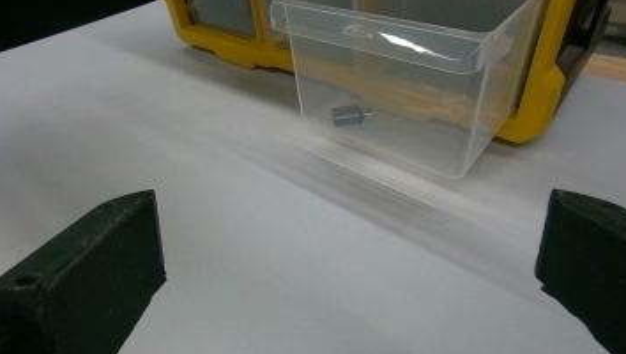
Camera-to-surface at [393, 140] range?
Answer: 8.4 inches
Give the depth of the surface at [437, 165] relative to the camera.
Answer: 8.1 inches
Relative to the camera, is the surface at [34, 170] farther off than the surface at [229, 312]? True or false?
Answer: true
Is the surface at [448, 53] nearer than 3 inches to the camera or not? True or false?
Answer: false
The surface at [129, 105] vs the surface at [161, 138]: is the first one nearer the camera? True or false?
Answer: false
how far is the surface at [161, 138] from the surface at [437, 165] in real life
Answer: 8.4 inches
